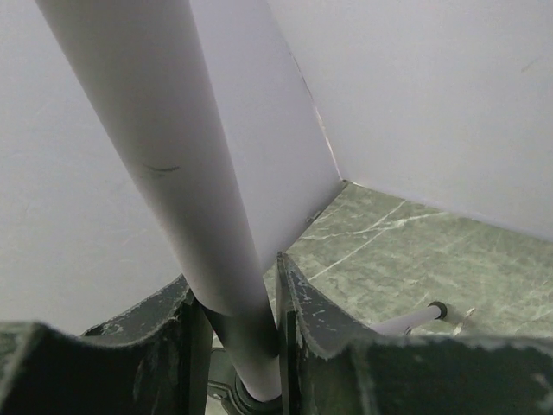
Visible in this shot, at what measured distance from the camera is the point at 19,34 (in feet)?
1.17

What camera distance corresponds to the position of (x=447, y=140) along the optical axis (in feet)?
1.51

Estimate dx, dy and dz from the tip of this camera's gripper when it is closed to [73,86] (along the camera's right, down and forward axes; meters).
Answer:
(-0.210, -0.150, 0.249)

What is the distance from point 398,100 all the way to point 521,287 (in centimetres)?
25.8

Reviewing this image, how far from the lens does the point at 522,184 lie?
0.42 metres

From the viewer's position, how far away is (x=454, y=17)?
355 millimetres

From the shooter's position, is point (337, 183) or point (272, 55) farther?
point (337, 183)

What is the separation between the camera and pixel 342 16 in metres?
0.45

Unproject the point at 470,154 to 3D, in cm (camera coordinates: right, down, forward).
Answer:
(23.0, -6.3, 44.9)

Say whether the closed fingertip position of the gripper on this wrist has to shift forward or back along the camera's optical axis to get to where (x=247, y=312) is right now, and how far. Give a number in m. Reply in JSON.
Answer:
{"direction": "back", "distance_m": 0.066}

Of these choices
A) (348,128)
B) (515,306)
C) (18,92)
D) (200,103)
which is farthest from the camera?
(348,128)

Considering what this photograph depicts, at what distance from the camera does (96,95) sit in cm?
5.6

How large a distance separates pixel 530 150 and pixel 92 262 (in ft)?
1.68

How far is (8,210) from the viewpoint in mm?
389

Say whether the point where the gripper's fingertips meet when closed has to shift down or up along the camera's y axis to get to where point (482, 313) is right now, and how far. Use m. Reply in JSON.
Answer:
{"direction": "down", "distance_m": 0.098}

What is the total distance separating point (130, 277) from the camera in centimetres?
49.2

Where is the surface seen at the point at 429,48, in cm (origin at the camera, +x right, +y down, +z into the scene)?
(16.1, -16.6, 39.4)

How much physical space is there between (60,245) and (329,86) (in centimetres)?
42.3

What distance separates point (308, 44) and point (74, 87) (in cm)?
31.0

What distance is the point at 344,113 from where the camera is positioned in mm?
575

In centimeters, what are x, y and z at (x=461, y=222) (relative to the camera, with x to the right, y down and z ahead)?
(25.0, 2.0, 50.8)

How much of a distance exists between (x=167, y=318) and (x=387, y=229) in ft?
1.69

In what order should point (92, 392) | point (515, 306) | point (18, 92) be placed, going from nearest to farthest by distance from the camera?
point (92, 392) < point (18, 92) < point (515, 306)

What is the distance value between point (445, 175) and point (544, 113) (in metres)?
0.16

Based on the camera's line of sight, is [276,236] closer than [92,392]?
No

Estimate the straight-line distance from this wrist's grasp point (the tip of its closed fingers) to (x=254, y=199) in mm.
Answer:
439

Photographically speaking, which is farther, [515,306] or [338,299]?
[338,299]
